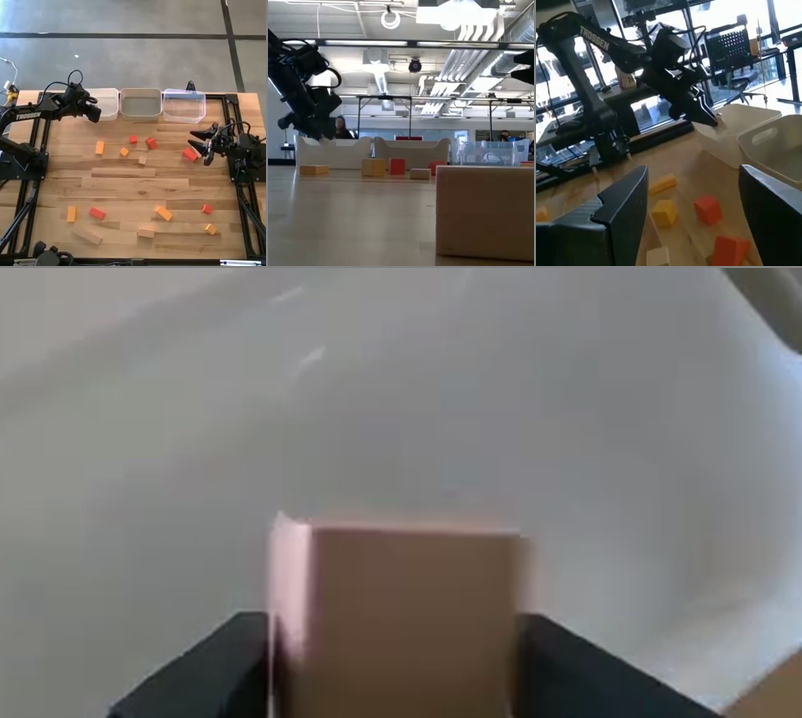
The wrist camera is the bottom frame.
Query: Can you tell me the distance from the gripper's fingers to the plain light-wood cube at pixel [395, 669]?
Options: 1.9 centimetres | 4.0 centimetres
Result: 1.9 centimetres
